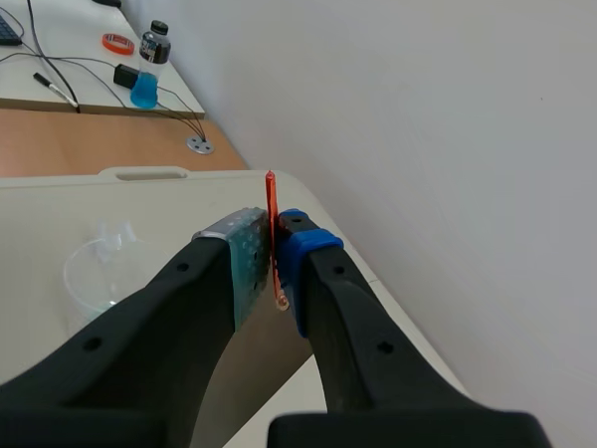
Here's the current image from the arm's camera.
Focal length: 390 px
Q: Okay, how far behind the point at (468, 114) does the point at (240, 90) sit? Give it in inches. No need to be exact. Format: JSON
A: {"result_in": 17}
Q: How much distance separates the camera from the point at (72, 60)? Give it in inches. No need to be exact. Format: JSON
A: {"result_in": 42}
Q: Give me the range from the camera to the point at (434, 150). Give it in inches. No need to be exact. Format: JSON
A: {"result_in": 27}
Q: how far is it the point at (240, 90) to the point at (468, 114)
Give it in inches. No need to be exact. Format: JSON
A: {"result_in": 26}
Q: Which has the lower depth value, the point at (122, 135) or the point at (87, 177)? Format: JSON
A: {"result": "point at (87, 177)"}
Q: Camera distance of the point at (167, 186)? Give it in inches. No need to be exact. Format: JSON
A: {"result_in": 22}
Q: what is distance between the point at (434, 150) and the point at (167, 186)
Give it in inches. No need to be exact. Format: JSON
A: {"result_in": 18}
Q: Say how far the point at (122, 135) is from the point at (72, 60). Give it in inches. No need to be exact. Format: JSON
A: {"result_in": 12}
